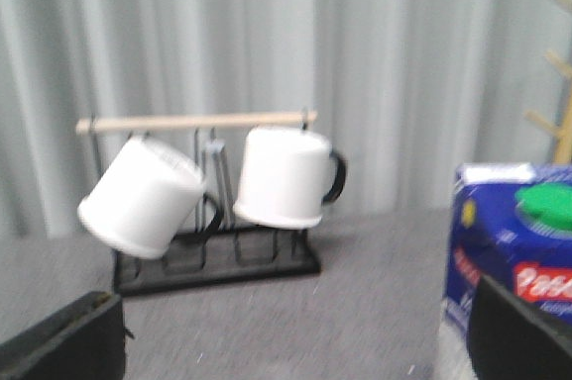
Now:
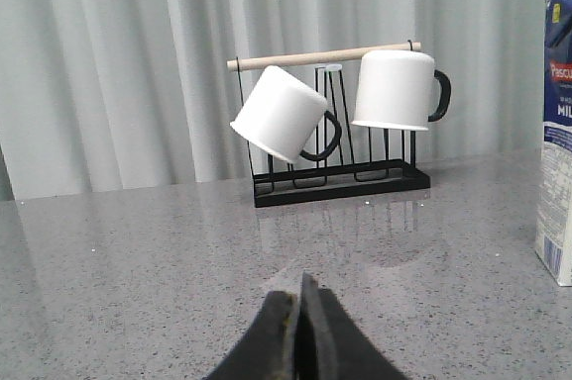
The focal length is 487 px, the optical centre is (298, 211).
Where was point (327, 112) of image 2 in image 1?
[206, 193]
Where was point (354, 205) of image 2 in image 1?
[234, 301]
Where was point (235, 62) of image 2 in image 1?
[87, 125]
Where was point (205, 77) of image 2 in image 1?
[59, 114]
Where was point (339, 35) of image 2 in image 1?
[229, 78]
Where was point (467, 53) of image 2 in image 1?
[369, 112]
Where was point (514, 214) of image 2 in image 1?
[406, 338]
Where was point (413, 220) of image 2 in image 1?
[298, 343]
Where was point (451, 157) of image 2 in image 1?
[347, 216]
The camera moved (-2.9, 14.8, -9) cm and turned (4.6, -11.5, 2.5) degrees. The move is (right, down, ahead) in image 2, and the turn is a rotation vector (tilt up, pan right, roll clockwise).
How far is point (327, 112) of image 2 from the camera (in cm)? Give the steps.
In image 1: (206, 193)
Lens distortion: small
With the camera's turn undone = (206, 193) rotated by (-4.6, 11.5, -2.5) degrees = (305, 234)
Parallax in y = 234 - 112 = 122 px
Pixels from centre = 234 - 211 = 23 px
Depth = (focal length * move down - pixels from centre * move ahead) / parallax = (487 * 14.8 - 23 * (-9)) / 122 = (7207.6 - (-207)) / 122 = 7414.6 / 122 = 60.8 cm
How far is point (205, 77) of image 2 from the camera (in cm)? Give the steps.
In image 1: (59, 114)
Lens distortion: small
With the camera's turn undone = (59, 114) rotated by (-4.6, 11.5, -2.5) degrees = (170, 167)
Parallax in y = 167 - 77 = 90 px
Pixels from centre = 167 - 211 = -44 px
Depth = (focal length * move down - pixels from centre * move ahead) / parallax = (487 * 14.8 - (-44) * (-9)) / 90 = (7207.6 - 396) / 90 = 6811.6 / 90 = 75.7 cm
